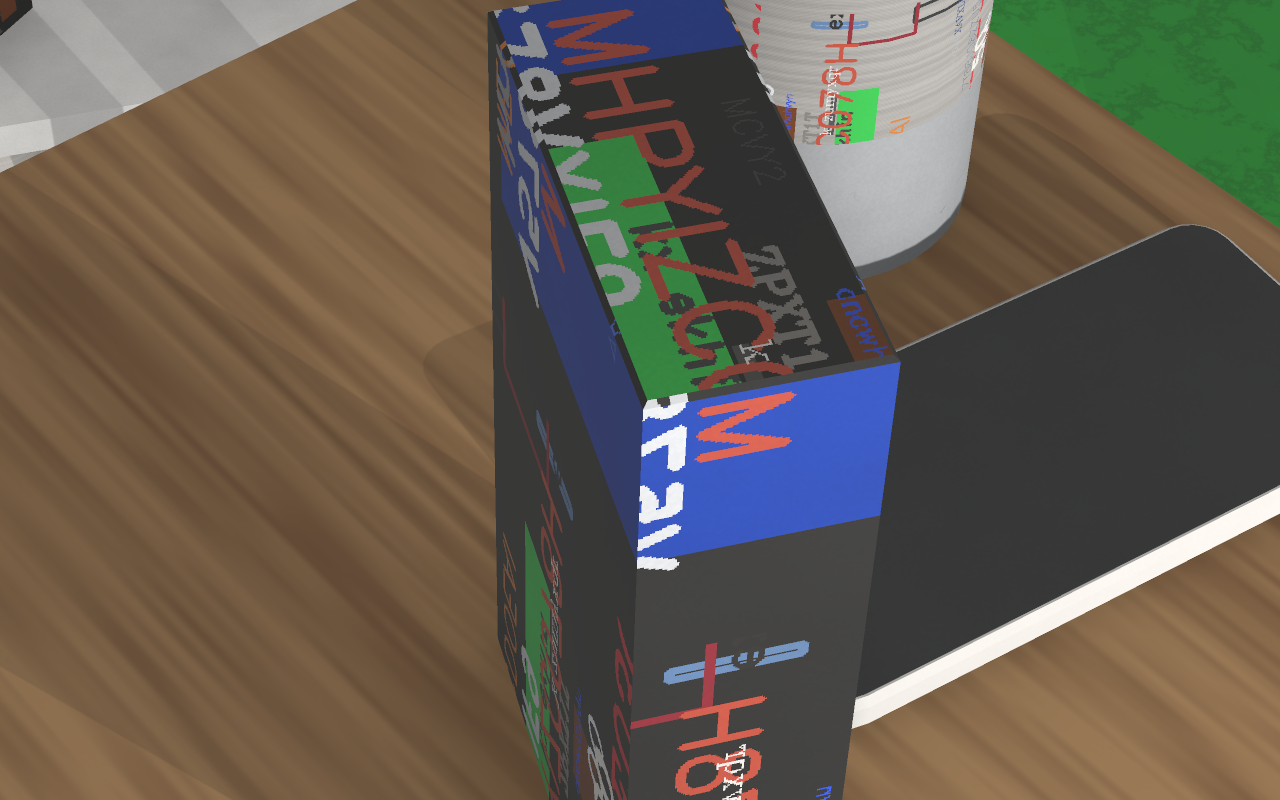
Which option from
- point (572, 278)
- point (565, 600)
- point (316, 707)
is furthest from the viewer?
point (316, 707)

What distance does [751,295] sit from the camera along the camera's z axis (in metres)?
0.38

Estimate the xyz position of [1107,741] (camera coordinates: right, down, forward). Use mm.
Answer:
(87, 64, 517)

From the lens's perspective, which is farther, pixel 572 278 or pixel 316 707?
pixel 316 707

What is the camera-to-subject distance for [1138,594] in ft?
1.78

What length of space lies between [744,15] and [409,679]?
0.483ft

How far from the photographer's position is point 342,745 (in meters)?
0.51

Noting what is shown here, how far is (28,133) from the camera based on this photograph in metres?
1.21

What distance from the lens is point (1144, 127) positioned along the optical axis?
2.39 meters

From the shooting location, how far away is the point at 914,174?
0.59 meters

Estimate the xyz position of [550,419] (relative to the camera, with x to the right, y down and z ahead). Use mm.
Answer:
(-14, 3, 432)

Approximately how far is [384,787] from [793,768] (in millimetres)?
102

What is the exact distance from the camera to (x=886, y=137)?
574mm

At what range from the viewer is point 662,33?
16.43 inches

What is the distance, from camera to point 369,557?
0.54 metres

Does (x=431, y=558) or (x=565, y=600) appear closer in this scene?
(x=565, y=600)

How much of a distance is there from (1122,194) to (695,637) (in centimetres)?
25.6

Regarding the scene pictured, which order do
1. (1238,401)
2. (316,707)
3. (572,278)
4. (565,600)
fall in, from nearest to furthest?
(572,278) → (565,600) → (316,707) → (1238,401)

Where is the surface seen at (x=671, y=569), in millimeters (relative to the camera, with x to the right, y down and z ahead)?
(4, 24, 390)

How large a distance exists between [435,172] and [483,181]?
11 millimetres

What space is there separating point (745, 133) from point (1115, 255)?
0.702ft

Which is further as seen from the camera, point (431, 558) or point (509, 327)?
point (431, 558)
